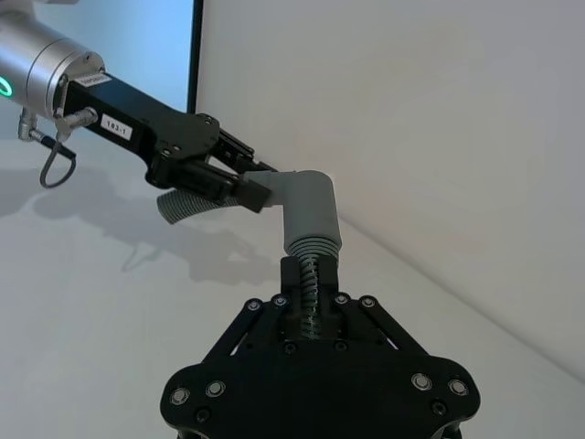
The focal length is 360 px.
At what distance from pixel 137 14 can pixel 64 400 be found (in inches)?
22.98

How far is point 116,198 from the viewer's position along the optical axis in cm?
50.6

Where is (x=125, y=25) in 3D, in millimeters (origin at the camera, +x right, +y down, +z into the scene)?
(-283, -327, 598)

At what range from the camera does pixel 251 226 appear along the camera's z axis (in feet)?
1.64

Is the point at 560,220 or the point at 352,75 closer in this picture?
the point at 560,220

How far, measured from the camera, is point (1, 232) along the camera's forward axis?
42.2 centimetres

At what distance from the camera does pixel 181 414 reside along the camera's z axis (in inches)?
3.71

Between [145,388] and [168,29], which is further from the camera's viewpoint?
[168,29]

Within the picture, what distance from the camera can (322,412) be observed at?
9.5cm

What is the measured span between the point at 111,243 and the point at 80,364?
15.8 cm

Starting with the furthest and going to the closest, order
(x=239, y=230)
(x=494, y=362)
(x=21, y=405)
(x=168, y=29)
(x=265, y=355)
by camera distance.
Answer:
(x=168, y=29), (x=239, y=230), (x=494, y=362), (x=21, y=405), (x=265, y=355)

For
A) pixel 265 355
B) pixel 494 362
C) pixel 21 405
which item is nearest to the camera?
pixel 265 355

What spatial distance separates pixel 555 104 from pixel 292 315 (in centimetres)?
33.3

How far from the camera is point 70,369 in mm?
311

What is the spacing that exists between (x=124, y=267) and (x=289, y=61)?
1.180 feet

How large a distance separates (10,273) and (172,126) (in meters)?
0.30

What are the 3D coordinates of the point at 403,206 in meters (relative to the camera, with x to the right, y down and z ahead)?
(0.147, -0.018, 0.484)

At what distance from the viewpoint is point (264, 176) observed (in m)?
0.23

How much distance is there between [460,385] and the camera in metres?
0.10

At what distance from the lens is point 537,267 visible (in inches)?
15.49

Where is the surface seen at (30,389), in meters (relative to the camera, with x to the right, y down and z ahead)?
(-0.217, 0.140, 0.293)

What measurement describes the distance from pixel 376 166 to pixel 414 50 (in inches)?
5.93
